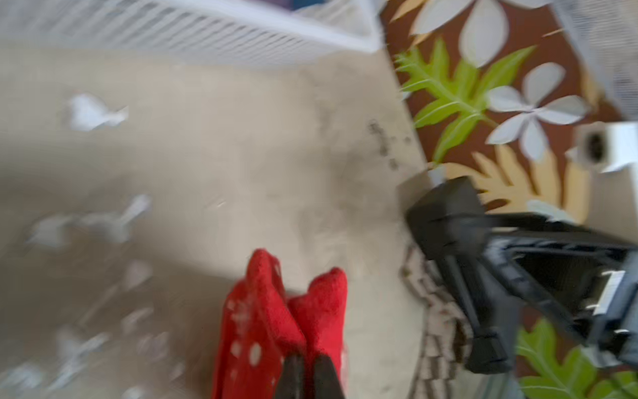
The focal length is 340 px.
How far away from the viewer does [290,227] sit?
311 millimetres

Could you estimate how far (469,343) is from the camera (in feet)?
1.53

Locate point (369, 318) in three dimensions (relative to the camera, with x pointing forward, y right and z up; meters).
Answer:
(0.362, 0.052, -0.116)

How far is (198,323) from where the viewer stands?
22.0 centimetres

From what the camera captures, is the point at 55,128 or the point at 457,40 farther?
the point at 457,40

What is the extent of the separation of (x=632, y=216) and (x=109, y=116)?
1.147ft

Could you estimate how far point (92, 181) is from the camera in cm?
19.7

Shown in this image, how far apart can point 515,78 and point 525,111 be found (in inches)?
2.24

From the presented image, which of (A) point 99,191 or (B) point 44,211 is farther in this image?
(A) point 99,191

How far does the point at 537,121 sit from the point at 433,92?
0.621 feet

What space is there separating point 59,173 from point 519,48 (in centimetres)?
67.5

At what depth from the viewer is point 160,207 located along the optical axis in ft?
0.73

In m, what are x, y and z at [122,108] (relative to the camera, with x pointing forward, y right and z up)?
(0.222, -0.132, 0.058)

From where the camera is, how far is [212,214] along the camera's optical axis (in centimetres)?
25.2

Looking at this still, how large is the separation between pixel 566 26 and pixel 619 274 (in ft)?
1.38

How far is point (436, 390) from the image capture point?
0.41 meters

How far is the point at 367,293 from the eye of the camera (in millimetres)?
372

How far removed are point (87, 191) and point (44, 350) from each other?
7.9 centimetres

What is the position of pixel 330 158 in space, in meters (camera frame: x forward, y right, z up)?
(0.394, 0.013, 0.045)

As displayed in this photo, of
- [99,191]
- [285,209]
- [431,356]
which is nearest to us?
[99,191]

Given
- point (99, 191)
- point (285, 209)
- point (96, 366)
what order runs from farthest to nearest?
point (285, 209), point (99, 191), point (96, 366)

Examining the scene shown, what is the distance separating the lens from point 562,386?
0.60 m

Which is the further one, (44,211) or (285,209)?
(285,209)
